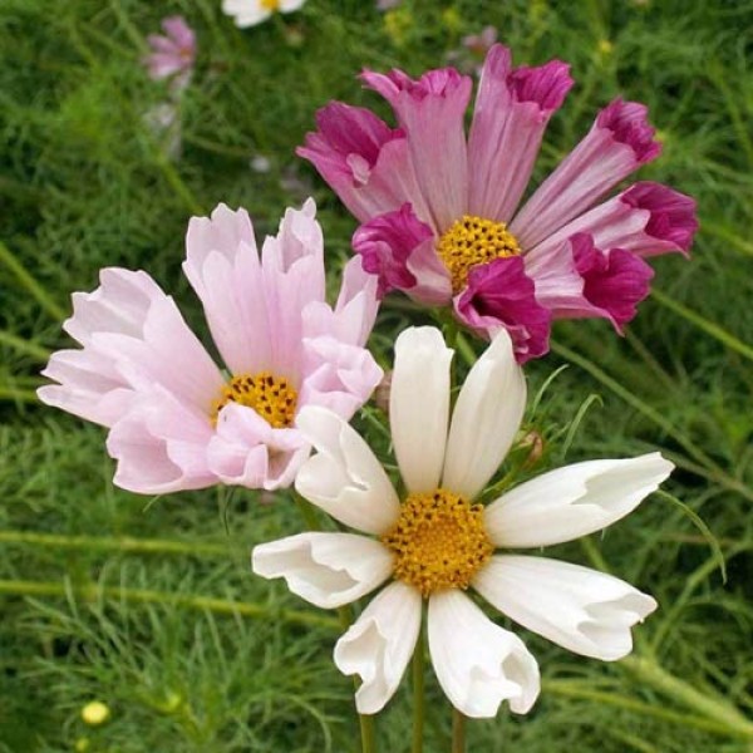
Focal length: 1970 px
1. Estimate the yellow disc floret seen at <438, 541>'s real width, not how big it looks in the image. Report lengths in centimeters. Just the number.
1.8
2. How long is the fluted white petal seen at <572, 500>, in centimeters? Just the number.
3.1
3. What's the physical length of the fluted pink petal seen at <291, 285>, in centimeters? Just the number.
2.9
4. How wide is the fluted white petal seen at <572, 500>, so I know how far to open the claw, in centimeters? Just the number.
1.1
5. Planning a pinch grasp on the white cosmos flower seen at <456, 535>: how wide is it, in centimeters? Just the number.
6.1
